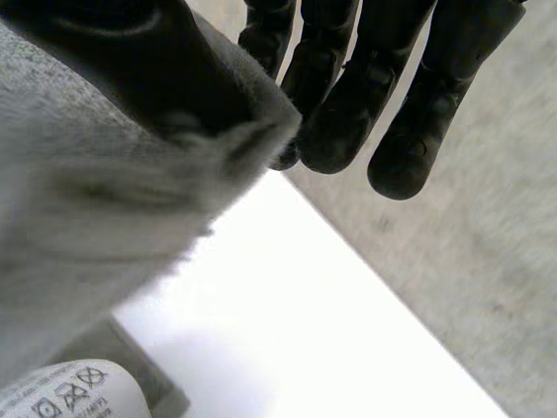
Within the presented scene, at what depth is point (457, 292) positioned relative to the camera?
1.949 ft

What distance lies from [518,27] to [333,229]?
0.39 m

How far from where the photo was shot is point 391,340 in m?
0.56

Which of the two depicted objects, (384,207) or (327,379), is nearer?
(327,379)

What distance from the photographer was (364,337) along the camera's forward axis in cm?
53.7

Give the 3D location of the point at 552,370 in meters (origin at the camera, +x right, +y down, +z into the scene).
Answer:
(0.376, 0.221, 0.537)

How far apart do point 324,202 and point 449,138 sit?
232mm

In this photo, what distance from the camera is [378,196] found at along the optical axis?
2.114 ft

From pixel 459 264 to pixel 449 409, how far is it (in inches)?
7.90

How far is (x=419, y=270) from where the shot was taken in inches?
24.49

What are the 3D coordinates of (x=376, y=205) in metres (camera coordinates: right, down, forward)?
(0.162, -0.007, 0.648)

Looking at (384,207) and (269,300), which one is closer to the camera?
(269,300)

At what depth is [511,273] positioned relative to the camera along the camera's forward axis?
54.8 cm

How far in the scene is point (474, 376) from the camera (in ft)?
1.95

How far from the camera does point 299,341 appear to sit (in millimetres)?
476

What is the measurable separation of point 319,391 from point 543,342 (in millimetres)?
333

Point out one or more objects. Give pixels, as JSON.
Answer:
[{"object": "white label", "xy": [53, 405]}]
